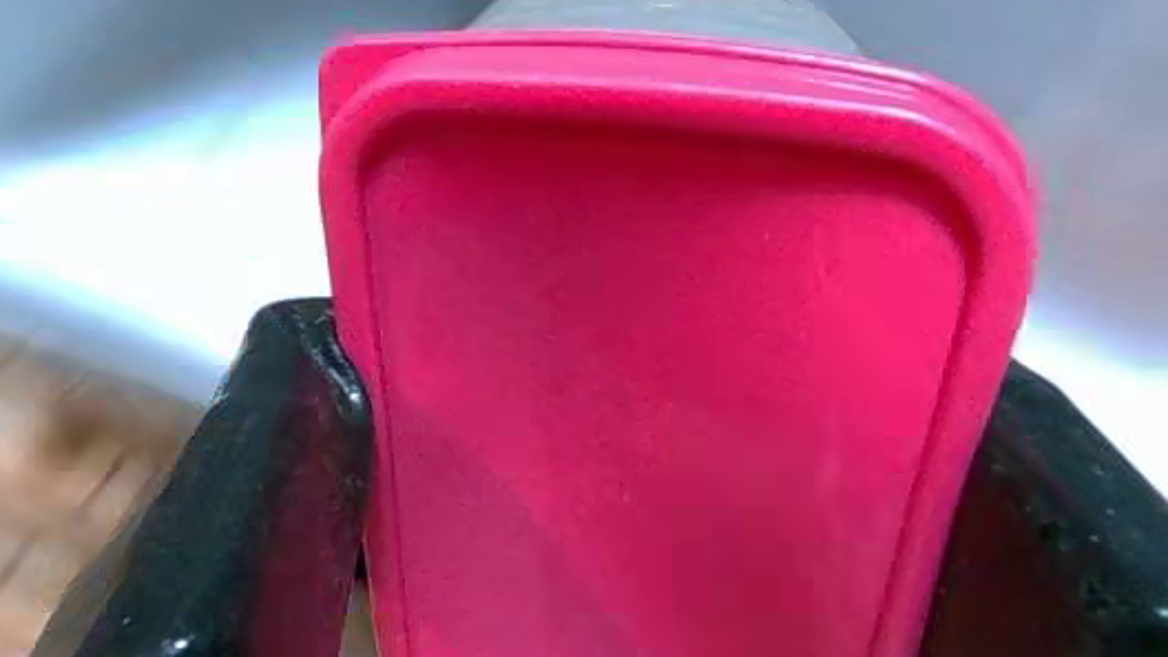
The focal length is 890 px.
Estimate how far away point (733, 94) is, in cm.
6.6
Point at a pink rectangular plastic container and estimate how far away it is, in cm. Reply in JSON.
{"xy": [680, 295], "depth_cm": 7.4}
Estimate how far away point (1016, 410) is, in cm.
7.2
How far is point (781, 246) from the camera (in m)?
0.07
